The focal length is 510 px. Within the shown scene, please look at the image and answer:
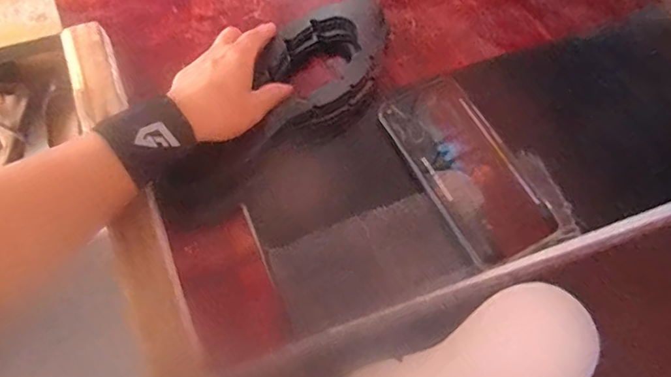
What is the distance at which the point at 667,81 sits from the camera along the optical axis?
443 millimetres

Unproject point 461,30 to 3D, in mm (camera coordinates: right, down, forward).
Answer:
(123, -155, 496)

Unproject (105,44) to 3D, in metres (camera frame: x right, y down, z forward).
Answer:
(-0.205, -0.129, 0.450)

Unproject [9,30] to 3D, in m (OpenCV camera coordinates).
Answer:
(-0.475, -0.229, 0.738)

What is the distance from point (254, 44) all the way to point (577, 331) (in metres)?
0.32

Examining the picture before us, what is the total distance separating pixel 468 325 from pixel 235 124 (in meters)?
0.22

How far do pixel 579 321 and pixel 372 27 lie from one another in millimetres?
299

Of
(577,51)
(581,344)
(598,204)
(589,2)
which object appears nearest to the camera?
(581,344)

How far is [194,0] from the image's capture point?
19.57 inches

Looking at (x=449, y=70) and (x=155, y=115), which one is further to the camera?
(x=449, y=70)

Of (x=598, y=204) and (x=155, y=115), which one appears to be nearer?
(x=155, y=115)

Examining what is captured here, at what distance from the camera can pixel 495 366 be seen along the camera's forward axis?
0.32m

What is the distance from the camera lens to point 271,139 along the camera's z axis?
1.324ft

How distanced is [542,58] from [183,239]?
1.163ft

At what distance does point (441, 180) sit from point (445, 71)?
120 millimetres

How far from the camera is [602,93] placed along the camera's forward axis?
0.45m

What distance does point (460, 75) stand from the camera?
462 millimetres

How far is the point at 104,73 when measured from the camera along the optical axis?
429mm

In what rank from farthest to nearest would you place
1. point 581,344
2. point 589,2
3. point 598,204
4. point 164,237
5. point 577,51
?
1. point 589,2
2. point 577,51
3. point 598,204
4. point 164,237
5. point 581,344

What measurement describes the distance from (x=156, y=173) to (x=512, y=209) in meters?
0.27

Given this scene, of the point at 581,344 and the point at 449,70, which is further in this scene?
the point at 449,70

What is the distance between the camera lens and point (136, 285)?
0.35 m

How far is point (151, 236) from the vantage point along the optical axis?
1.205 feet
